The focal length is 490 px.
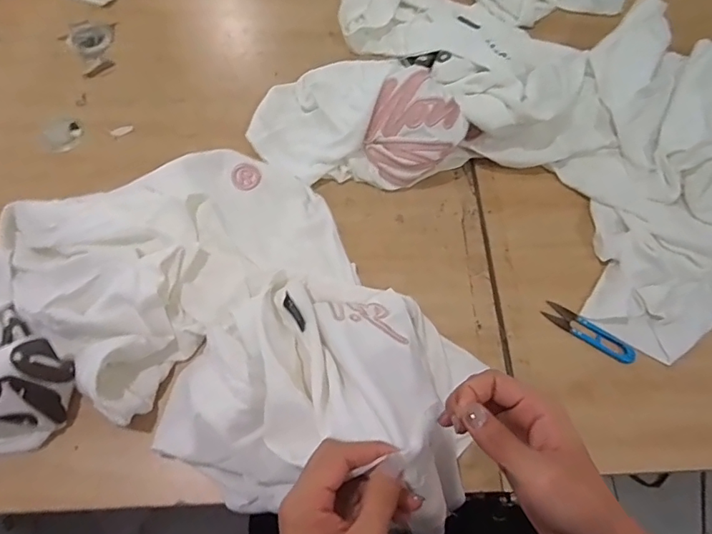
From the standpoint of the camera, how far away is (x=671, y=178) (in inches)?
27.42

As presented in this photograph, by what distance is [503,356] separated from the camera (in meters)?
0.61

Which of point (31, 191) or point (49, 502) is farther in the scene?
point (31, 191)

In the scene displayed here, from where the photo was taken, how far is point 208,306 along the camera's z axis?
598 mm

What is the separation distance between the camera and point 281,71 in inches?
32.34

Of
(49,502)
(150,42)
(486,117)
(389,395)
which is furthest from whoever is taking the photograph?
(150,42)

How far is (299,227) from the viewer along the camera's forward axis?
0.66 metres

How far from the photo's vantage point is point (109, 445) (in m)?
0.55

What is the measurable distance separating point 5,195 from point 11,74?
235mm

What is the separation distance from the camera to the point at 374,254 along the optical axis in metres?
0.67

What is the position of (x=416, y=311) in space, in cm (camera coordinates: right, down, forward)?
(7.5, 5.5, 60.4)

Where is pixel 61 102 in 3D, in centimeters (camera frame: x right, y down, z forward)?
(-44.9, -25.2, 76.2)

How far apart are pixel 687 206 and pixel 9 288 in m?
0.90

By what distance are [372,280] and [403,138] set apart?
200 millimetres

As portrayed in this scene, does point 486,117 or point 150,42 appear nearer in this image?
point 486,117

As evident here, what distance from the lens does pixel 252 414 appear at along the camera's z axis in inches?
19.98

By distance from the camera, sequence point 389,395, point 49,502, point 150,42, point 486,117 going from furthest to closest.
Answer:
point 150,42, point 486,117, point 49,502, point 389,395

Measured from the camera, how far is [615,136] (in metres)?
0.73

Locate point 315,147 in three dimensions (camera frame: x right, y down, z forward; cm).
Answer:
(-6.1, -17.8, 73.7)

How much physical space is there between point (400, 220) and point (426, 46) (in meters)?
0.32

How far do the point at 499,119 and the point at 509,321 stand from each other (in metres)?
0.28

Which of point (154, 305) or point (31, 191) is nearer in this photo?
point (154, 305)

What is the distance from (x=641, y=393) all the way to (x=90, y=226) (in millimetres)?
710
